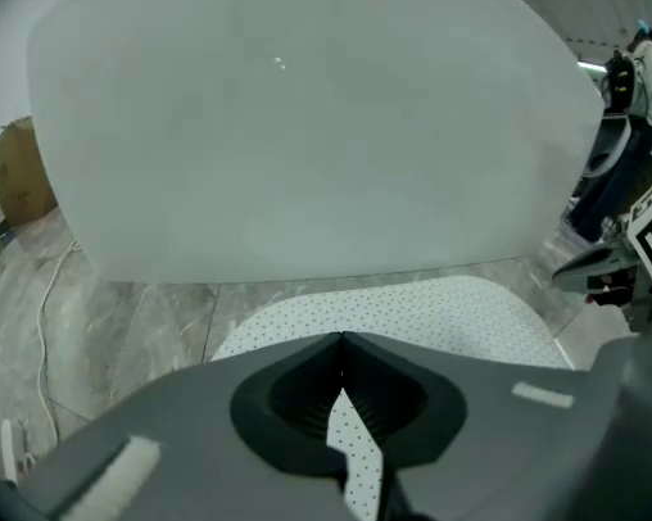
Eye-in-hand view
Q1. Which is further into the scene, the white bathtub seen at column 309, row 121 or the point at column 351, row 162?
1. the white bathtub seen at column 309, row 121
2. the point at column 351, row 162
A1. 2. the point at column 351, row 162

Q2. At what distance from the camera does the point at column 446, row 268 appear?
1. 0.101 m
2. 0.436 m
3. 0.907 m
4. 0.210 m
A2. 2. 0.436 m

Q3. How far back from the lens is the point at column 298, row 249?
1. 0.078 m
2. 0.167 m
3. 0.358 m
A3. 3. 0.358 m

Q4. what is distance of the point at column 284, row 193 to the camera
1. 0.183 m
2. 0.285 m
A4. 2. 0.285 m

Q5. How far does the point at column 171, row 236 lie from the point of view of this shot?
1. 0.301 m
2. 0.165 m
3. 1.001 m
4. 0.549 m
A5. 1. 0.301 m

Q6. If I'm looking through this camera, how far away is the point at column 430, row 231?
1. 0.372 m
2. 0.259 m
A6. 1. 0.372 m

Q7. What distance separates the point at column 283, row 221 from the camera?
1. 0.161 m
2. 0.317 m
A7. 2. 0.317 m

